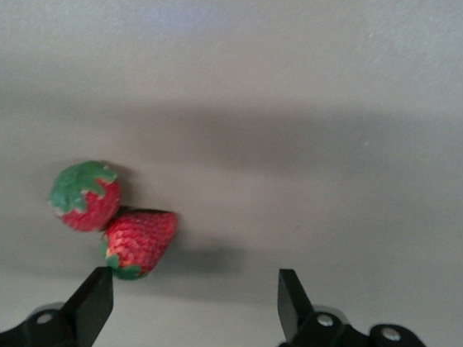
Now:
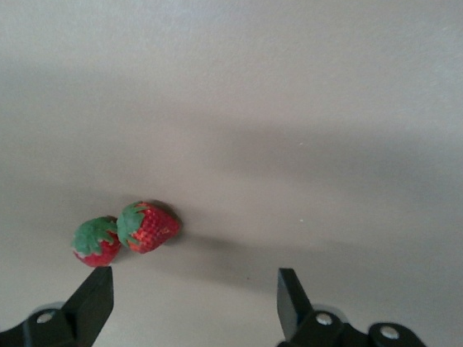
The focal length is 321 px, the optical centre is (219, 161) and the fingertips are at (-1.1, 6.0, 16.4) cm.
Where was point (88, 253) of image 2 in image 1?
[66, 209]
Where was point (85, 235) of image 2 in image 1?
[65, 184]
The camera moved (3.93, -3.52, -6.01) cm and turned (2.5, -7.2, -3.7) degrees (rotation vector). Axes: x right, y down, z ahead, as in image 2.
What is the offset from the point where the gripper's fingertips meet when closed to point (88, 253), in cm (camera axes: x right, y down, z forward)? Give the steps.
In image 1: (66, 209)
Lens distortion: small
Corrected for the turn = (66, 209) rotated by (-2.5, 7.2, 3.7) degrees = (109, 212)
Parallax in y = 212 - 253 = -41 px
Pixels from centre = 212 - 161 = 51 px
Depth = (focal length * move down - pixels from centre * move ahead) / parallax = (321 * (-3.52) - 51 * (-6.01)) / (-41) = (-1129.92 - (-306.51)) / (-41) = -823.41 / (-41) = 20.1 cm
Right of the camera = (x - centre x) * depth / focal length = (88 - 219) * 20.1 / 321 = -8.2 cm
Down from the camera = (y - centre y) * depth / focal length = (253 - 161) * 20.1 / 321 = 5.8 cm
From the fingertips = (right, down, depth) - fingertips = (-8.2, 5.8, 20.1) - (-1.1, 6.0, 16.4) = (-7.1, -0.2, 3.7) cm
Between the fingers? no
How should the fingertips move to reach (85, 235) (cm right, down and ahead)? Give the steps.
In image 1: (65, 184)
Lens distortion: small
Corrected for the turn = (65, 184) rotated by (-2.5, 7.2, 3.7) degrees = (110, 188)
Parallax in y = 188 - 235 = -47 px
Pixels from centre = 188 - 161 = 27 px
Depth = (focal length * move down - pixels from centre * move ahead) / parallax = (321 * (-3.52) - 27 * (-6.01)) / (-47) = (-1129.92 - (-162.27)) / (-47) = -967.65 / (-47) = 20.6 cm
Right of the camera = (x - centre x) * depth / focal length = (85 - 219) * 20.6 / 321 = -8.6 cm
Down from the camera = (y - centre y) * depth / focal length = (235 - 161) * 20.6 / 321 = 4.7 cm
From the fingertips = (right, down, depth) - fingertips = (-8.6, 4.7, 20.6) - (-1.1, 6.0, 16.4) = (-7.5, -1.3, 4.2) cm
Between the fingers? no
